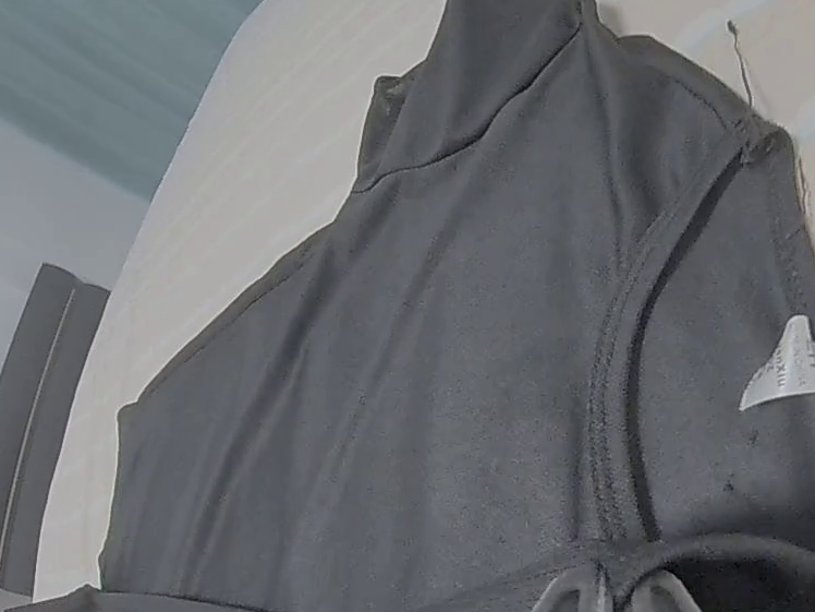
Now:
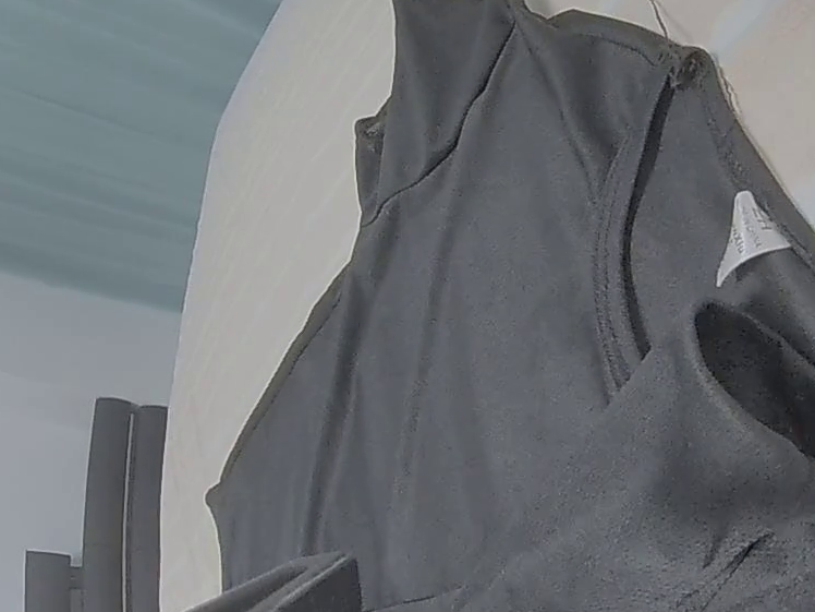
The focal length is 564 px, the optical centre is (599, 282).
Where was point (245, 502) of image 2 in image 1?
[156, 434]
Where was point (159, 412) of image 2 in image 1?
[100, 296]
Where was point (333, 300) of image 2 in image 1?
[303, 258]
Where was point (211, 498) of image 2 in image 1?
[124, 414]
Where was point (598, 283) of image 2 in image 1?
[602, 355]
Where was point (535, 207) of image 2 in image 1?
[550, 242]
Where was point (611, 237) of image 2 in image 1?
[630, 308]
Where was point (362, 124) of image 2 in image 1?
[384, 82]
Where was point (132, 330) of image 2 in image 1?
[96, 205]
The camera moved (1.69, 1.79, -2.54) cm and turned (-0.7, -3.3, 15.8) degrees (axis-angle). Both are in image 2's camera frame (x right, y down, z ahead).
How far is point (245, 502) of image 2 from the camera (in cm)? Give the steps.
In image 1: (156, 434)
Lens distortion: too large to triangulate
Depth by eye ~ 43.6 cm
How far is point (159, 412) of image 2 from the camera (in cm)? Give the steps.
In image 1: (100, 296)
Lens distortion: too large to triangulate
Depth by eye ~ 188.3 cm
